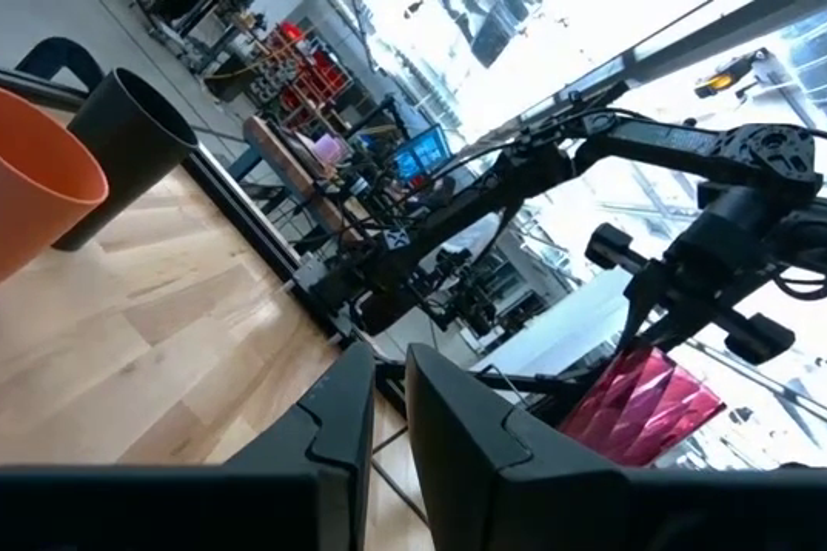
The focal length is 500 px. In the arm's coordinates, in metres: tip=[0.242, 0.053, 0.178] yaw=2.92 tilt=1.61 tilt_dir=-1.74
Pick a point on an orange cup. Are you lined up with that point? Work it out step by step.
Orange cup: pixel (0, 183)
Spot straight below the gripper: below the picture
Gap right in the picture ≈ -0.132 m
Gap up in the picture ≈ 0.122 m
Picture right, in the arm's axes = (cos(yaw), sin(yaw)) = (cos(2.92), sin(2.92)) = (-0.976, 0.220)
Picture up, in the arm's axes = (-sin(yaw), cos(yaw)) = (-0.220, -0.976)
Move = gap right × picture right + gap up × picture up = -0.132 × (-0.976, 0.220) + 0.122 × (-0.220, -0.976) = (0.102, -0.148) m
Goal = tip + move = (0.242, 0.053) + (0.102, -0.148) = (0.344, -0.095) m
Distance to move = √(0.102² + (-0.148)²) = 0.180 m
Lined up (within 0.02 m)? 0.180 ≥ 0.02, so no
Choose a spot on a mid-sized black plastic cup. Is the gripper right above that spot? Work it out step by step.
Mid-sized black plastic cup: pixel (130, 128)
Spot straight below the gripper: below the picture
Gap right in the picture ≈ -0.147 m
Gap up in the picture ≈ 0.249 m
Picture right, in the arm's axes = (cos(yaw), sin(yaw)) = (cos(2.92), sin(2.92)) = (-0.976, 0.220)
Picture up, in the arm's axes = (-sin(yaw), cos(yaw)) = (-0.220, -0.976)
Move = gap right × picture right + gap up × picture up = -0.147 × (-0.976, 0.220) + 0.249 × (-0.220, -0.976) = (0.089, -0.275) m
Goal = tip + move = (0.242, 0.053) + (0.089, -0.275) = (0.331, -0.222) m
Distance to move = √(0.089² + (-0.275)²) = 0.289 m
Lined up (within 0.02 m)? 0.289 ≥ 0.02, so no
